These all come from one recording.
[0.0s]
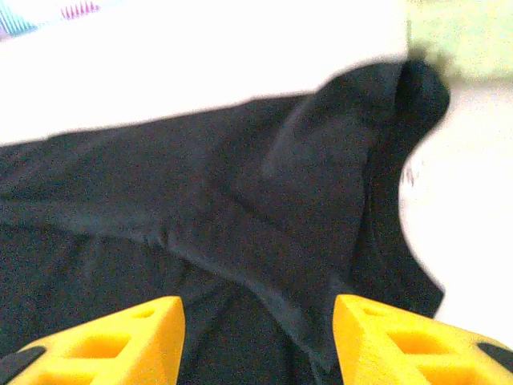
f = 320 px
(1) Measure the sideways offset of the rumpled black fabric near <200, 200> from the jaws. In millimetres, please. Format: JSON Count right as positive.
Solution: {"right_mm": -51}
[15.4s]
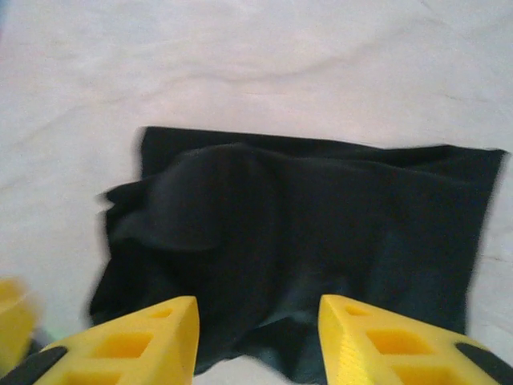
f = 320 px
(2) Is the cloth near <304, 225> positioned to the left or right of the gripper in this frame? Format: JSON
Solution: {"result": "right"}
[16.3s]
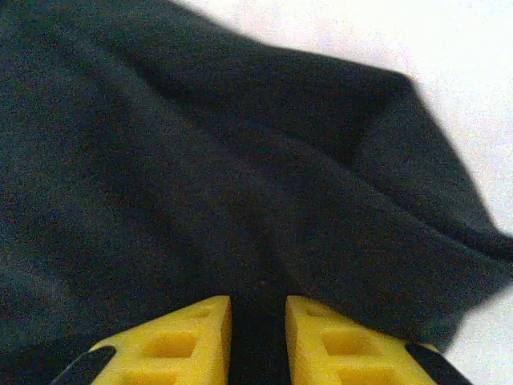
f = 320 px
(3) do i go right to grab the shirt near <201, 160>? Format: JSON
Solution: {"result": false}
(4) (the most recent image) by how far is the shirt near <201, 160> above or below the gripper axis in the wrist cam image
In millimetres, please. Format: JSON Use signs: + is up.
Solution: {"up_mm": 39}
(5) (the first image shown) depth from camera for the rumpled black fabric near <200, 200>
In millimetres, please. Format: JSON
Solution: {"result_mm": 294}
